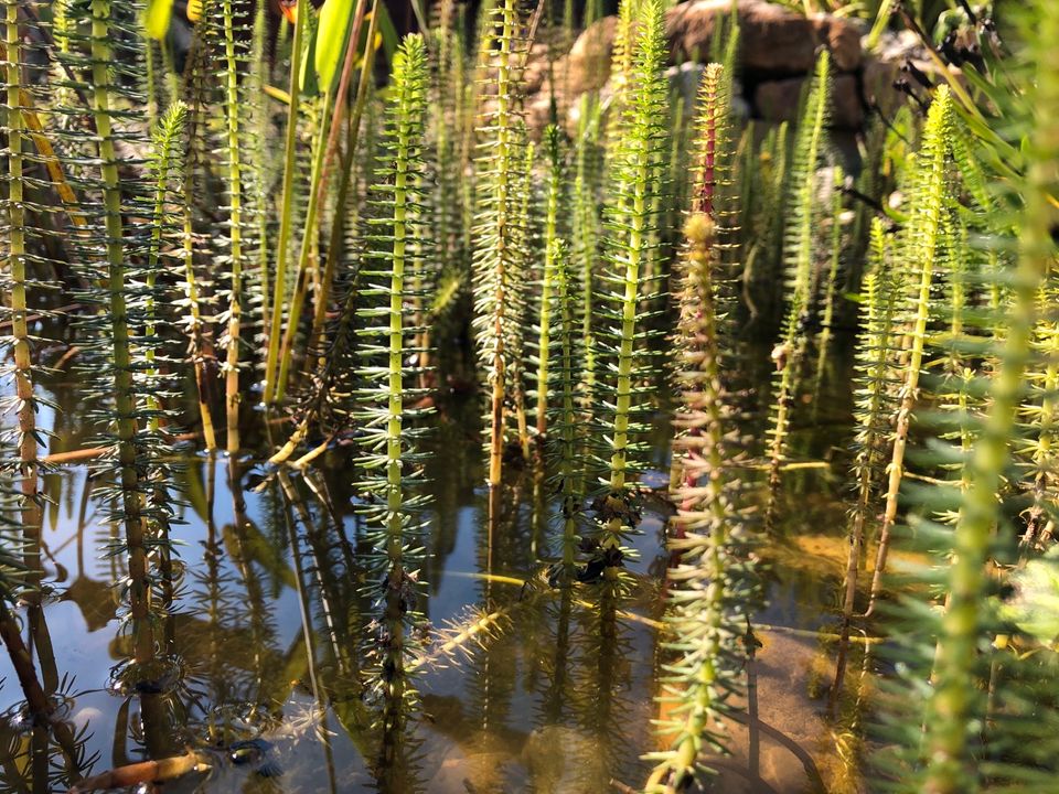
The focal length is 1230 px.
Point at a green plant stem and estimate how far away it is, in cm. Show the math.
Position in the image: (918, 324)
Endpoints: (865, 615), (944, 90)
Span in pixels = √((944 − 865)² + (615 − 90)²) = 531 px
Actual span ≈ 22.6 cm
Distance from the camera = focal length × actual span ÷ span in pixels = 1230 × 22.6 ÷ 531 = 52.4 cm
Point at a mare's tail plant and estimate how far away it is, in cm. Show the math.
Position in the image: (397, 376)
Endpoints: (386, 723), (414, 34)
Span in pixels = √((414 − 386)² + (723 − 34)²) = 690 px
Actual span ≈ 26.5 cm
Distance from the camera = focal length × actual span ÷ span in pixels = 1230 × 26.5 ÷ 690 = 47.2 cm
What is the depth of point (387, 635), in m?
0.465
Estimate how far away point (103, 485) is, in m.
0.447
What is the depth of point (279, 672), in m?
0.501
